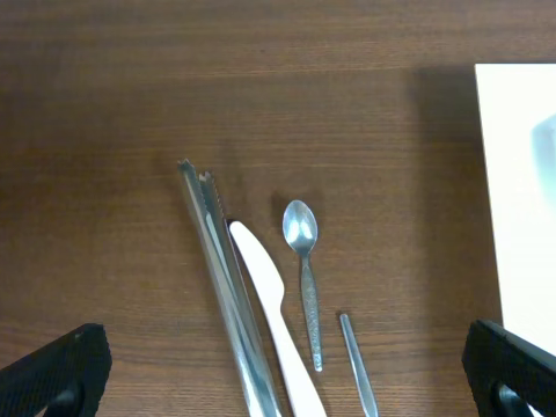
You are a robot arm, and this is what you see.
need distance the surface at <394, 165> to the surface at <423, 153> 2.8 cm
the surface at <448, 192> further from lens than the surface at <195, 124>
Return a boolean. false
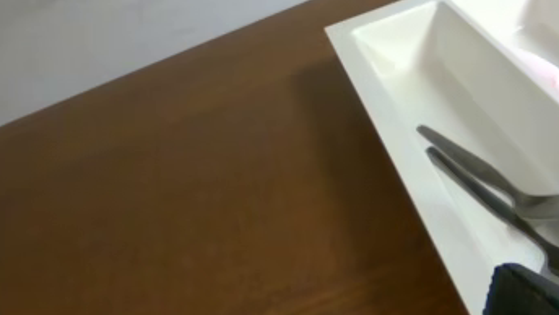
need distance the surface at <337, 148> to the surface at <73, 228> 22.1 cm
the surface at <56, 174> further from lens than the surface at <73, 228>
Return a boolean. true
